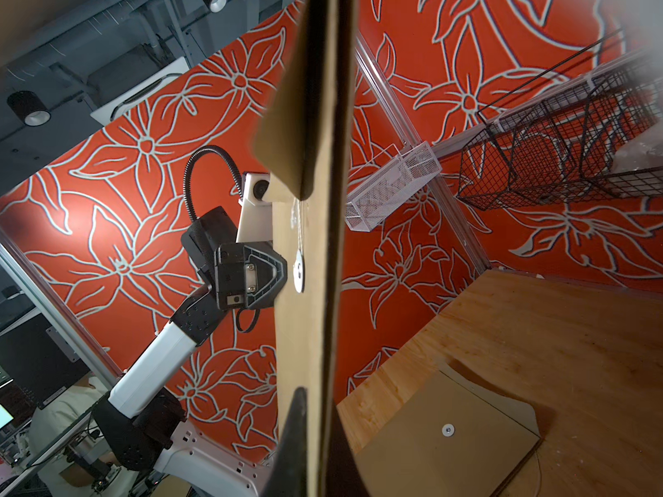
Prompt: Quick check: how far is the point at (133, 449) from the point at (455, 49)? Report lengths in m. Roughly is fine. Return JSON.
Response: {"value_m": 0.88}

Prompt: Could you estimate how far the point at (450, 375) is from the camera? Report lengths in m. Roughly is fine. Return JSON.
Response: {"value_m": 0.66}

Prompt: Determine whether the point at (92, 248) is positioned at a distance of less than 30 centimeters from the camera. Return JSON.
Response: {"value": false}

